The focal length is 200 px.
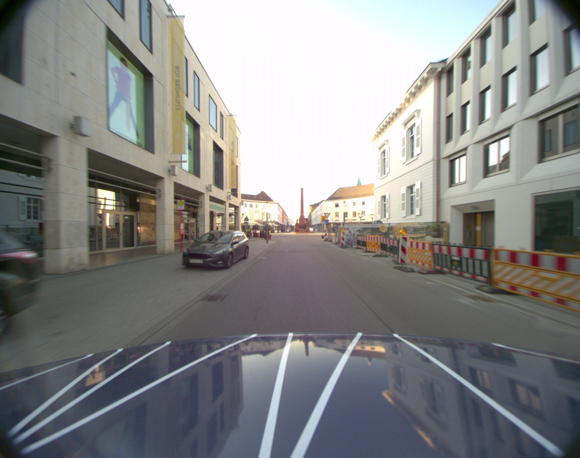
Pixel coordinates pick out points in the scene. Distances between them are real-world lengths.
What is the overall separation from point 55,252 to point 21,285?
482cm

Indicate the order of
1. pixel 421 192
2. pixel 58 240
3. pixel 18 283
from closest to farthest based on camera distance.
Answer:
pixel 18 283 → pixel 58 240 → pixel 421 192

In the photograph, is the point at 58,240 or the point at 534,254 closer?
the point at 58,240

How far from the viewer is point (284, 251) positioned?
1484cm

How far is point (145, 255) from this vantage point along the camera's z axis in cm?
1142

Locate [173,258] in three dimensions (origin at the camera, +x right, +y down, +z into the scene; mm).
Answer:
(-6366, 1462, 10993)

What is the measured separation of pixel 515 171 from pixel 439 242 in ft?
19.3

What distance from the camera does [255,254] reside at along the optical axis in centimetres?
1316

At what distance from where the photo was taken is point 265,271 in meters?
8.32

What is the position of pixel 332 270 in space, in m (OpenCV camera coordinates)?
(1.66, 1.55, 8.15)

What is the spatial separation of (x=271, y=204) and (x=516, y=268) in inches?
2874

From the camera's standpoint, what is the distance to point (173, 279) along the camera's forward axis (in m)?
6.63

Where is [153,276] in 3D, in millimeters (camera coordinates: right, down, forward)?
(-4662, 1549, 6912)

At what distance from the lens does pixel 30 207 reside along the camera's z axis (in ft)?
78.1

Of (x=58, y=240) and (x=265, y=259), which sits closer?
(x=58, y=240)

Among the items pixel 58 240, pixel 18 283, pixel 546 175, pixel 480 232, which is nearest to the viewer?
pixel 18 283

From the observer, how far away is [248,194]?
7444 centimetres

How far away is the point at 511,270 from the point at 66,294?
10.4m

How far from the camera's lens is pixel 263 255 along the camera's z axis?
529 inches

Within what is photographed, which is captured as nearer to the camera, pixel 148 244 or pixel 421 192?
pixel 148 244

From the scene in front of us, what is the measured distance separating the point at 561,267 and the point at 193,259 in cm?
915

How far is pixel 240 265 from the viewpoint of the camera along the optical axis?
9.55 meters

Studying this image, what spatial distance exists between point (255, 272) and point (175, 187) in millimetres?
9078
